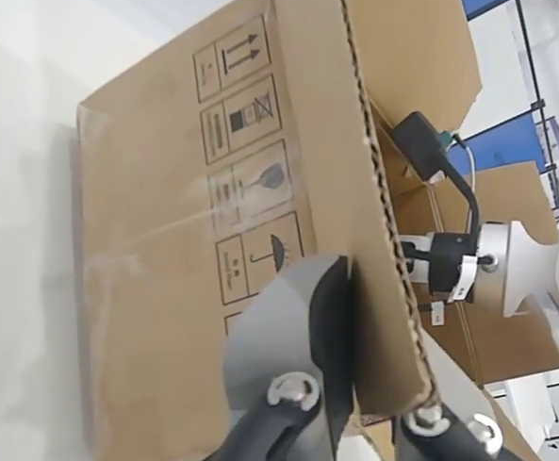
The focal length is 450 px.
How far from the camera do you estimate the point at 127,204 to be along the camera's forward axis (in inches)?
10.15

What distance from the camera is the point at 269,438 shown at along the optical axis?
0.080 m

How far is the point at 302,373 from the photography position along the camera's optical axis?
91mm

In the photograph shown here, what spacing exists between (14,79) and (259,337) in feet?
1.005

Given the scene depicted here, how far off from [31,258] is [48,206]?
0.038 meters

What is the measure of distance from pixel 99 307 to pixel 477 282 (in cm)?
26.1

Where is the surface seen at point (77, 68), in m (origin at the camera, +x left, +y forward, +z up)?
(0.147, 0.374, 0.118)

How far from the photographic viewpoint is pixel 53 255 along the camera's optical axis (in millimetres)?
301

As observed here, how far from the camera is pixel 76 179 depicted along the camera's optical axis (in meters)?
0.337

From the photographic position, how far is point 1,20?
0.336 meters

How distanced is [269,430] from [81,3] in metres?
0.414

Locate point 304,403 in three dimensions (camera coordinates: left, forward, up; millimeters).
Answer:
(-5, 86, -34)

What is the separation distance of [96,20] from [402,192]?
31.8cm

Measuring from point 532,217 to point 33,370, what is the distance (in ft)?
1.415

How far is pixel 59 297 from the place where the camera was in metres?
0.293

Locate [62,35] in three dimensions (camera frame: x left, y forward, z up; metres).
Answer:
(0.157, 0.375, 0.141)

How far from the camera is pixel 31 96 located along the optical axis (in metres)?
0.334

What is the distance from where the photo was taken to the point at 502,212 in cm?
44.0
